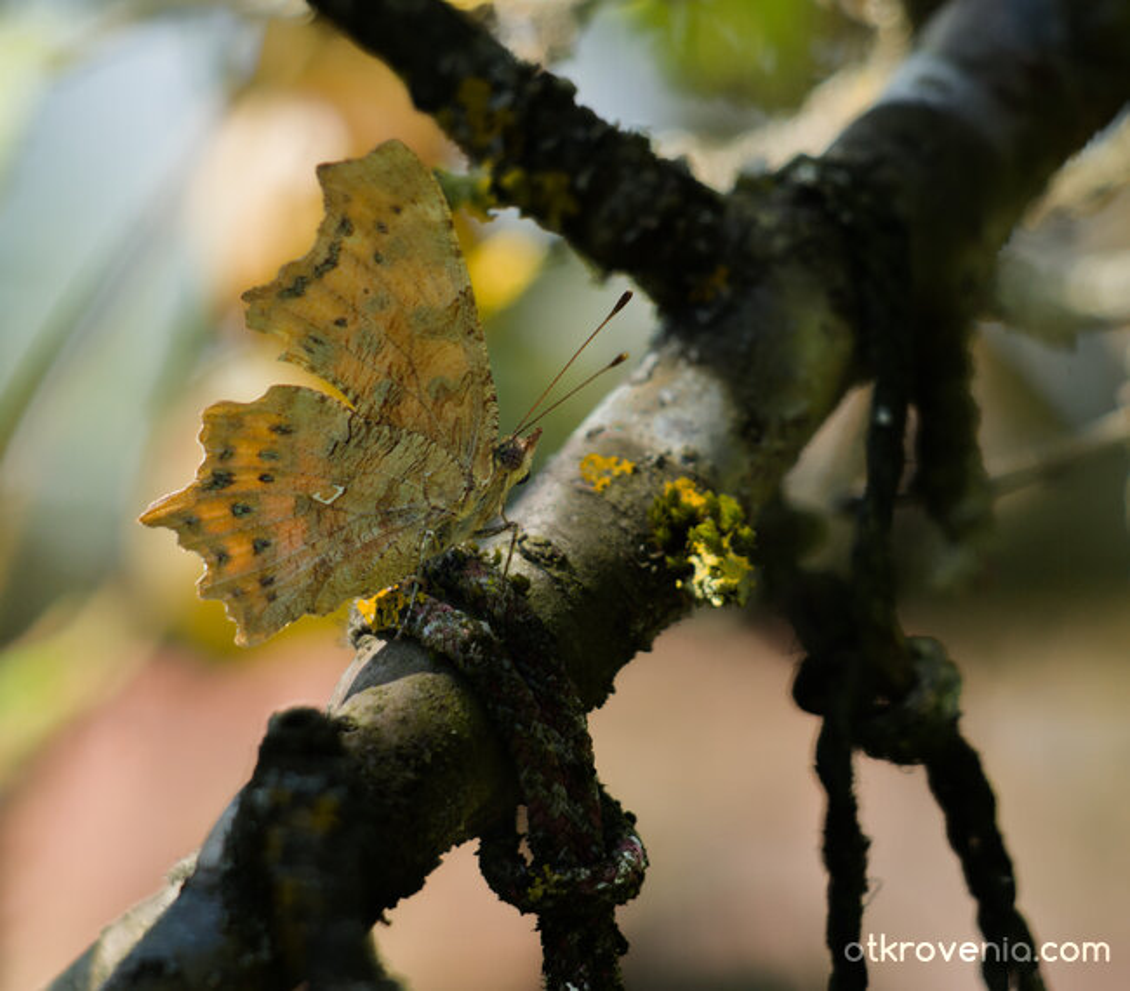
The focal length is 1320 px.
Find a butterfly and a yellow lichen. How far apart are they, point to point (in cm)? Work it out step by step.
Butterfly: at (378, 423), depth ≈ 11.4 cm
Yellow lichen: at (704, 543), depth ≈ 11.3 cm
Offset in the image plane ≈ 3.0 cm
Depth offset = 11.4 - 11.3 = 0.1 cm
Straight-line distance = sqrt(offset in the image plane^2 + depth offset^2) = sqrt(3.0^2 + 0.1^2) = 3.0 cm
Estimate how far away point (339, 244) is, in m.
0.105
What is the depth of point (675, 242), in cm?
13.1
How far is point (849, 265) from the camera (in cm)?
13.8
